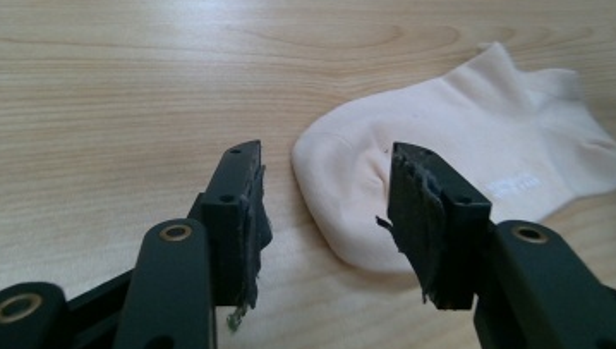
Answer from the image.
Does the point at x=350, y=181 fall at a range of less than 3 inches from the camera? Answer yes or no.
no

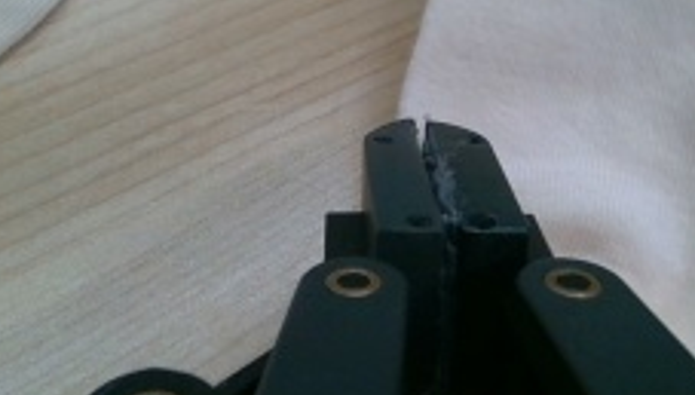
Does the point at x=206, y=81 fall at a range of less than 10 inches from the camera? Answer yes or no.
yes

